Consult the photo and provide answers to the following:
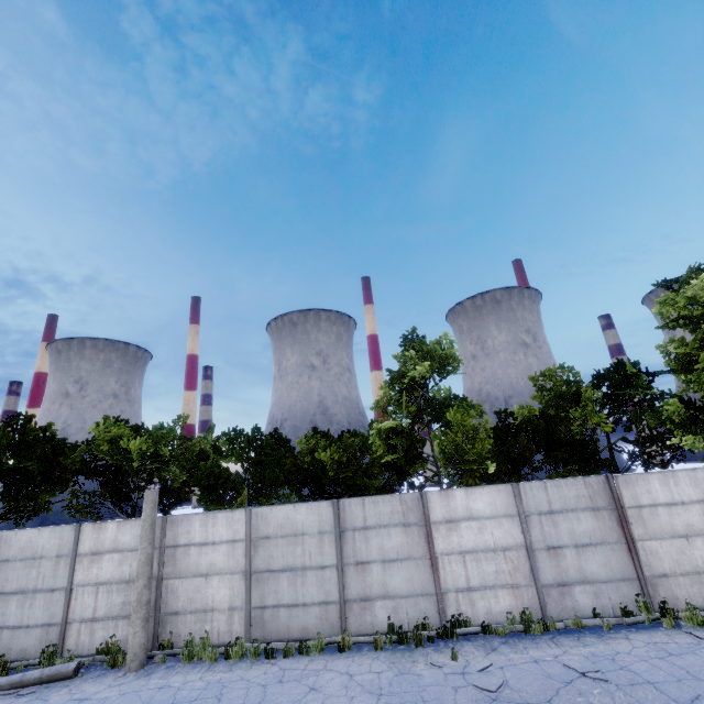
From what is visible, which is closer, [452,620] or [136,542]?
[452,620]

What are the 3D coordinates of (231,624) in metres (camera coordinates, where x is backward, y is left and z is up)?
(-10.64, 3.64, -8.23)

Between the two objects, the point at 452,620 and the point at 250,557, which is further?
the point at 250,557

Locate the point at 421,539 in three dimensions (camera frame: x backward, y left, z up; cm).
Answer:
(-1106, -220, -589)

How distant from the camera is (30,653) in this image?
35.6 feet

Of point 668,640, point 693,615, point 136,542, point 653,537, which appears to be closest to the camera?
point 668,640

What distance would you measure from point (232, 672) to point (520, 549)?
28.4ft

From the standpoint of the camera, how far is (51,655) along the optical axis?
10.2m

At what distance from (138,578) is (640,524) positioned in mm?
14883

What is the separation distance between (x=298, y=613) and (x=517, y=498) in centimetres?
759

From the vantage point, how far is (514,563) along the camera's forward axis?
417 inches

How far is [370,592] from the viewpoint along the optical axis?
10.7 m

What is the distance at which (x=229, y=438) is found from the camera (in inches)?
635

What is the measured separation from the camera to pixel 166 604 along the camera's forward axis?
1095cm

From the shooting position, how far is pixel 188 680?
8836 millimetres

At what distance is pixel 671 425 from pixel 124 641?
871 inches

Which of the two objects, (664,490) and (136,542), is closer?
(664,490)

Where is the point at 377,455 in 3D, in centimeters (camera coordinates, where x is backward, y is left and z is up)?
(-1469, -108, -434)

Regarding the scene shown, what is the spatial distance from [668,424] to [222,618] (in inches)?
749

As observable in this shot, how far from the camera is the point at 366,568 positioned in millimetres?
10898

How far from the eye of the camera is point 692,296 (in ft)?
50.2

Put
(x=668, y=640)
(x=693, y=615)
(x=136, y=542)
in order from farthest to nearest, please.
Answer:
(x=136, y=542) > (x=693, y=615) > (x=668, y=640)

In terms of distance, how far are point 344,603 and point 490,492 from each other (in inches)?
221
